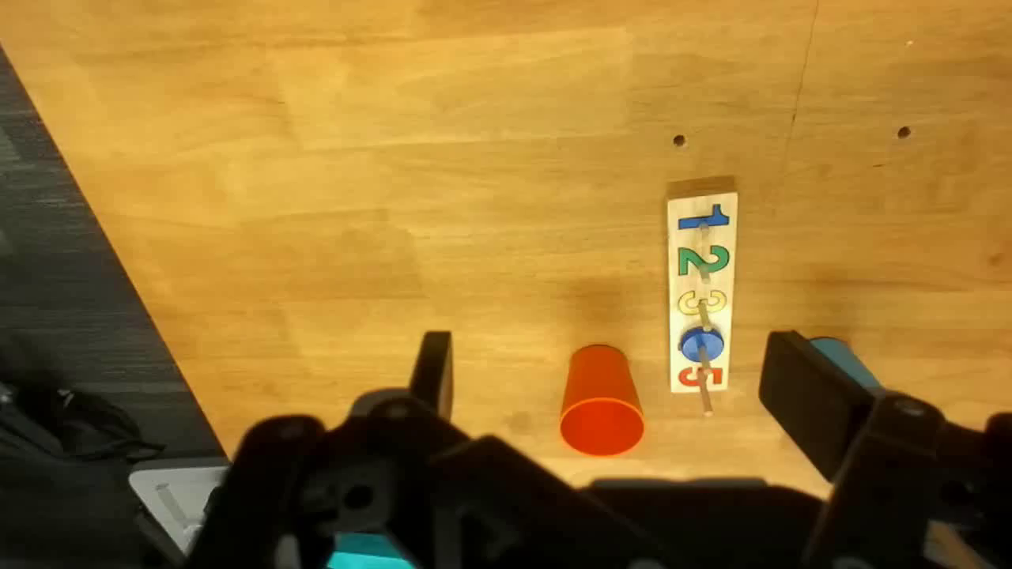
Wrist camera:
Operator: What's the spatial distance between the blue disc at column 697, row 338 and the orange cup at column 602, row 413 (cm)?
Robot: Just about 11.4 cm.
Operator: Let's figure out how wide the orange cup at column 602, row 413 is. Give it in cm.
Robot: That'd be about 6.5 cm.
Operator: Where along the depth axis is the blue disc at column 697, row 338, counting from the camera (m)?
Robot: Depth: 0.528 m.
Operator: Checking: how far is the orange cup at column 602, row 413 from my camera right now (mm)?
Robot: The camera is 556 mm from the orange cup at column 602, row 413.
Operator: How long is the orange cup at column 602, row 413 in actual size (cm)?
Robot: 10.3 cm end to end.
